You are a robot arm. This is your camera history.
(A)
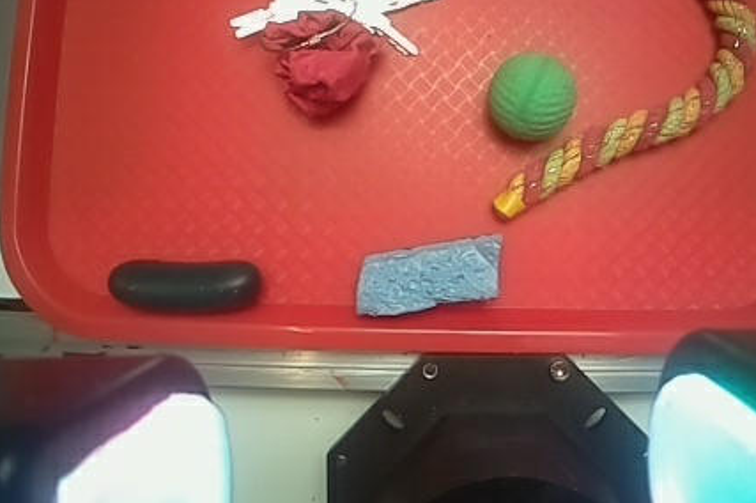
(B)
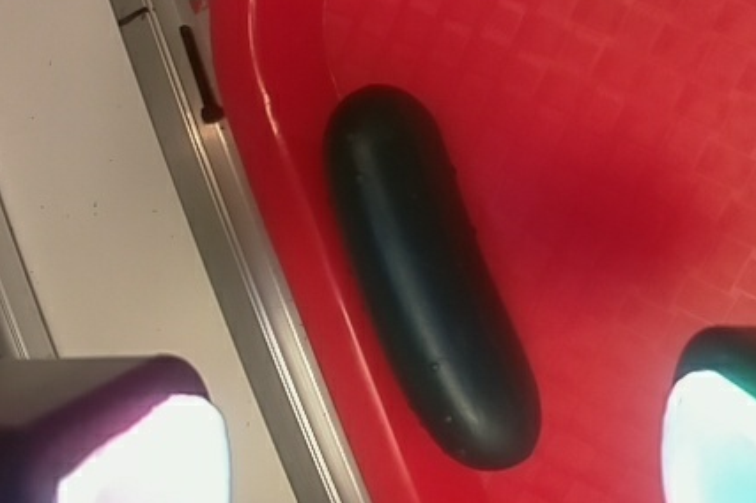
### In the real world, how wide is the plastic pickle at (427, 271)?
Around 2.2 cm across.

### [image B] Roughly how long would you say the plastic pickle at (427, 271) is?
Roughly 7.1 cm.

